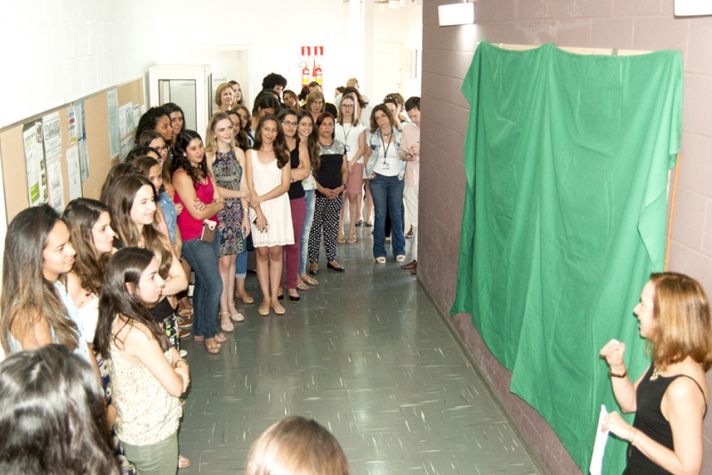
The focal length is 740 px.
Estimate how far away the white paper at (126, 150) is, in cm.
577.7
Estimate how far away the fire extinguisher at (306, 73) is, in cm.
1036.7
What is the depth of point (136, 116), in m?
6.30
